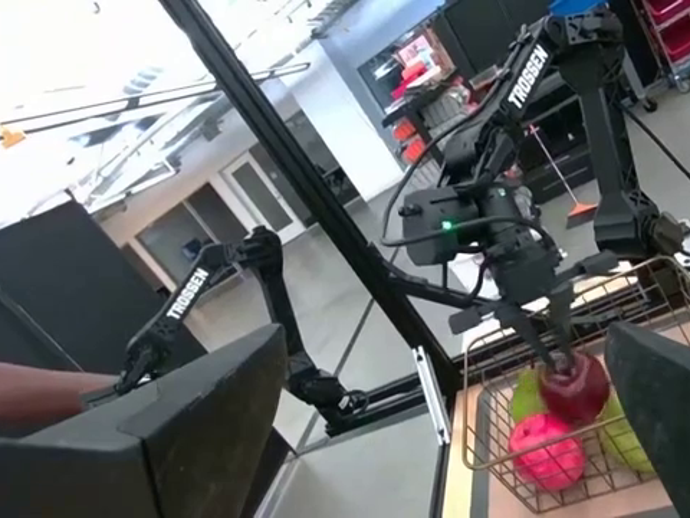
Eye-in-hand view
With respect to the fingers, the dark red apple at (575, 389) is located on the right.
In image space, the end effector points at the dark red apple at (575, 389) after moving down.
